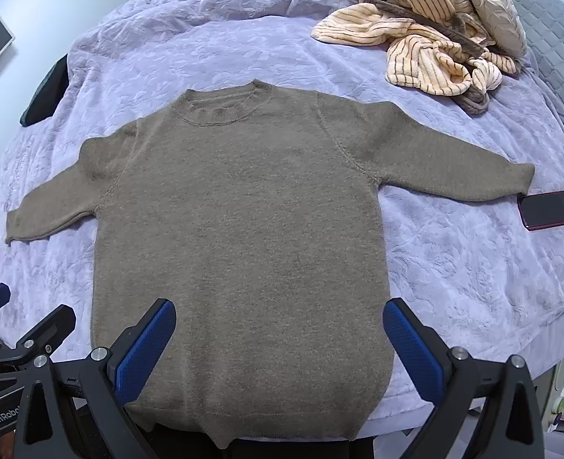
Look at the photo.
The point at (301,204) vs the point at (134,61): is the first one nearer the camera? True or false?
true

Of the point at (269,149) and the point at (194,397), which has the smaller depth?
Closer: the point at (194,397)

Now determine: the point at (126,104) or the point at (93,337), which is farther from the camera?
The point at (126,104) is further.

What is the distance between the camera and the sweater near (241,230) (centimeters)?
31 cm, roughly.

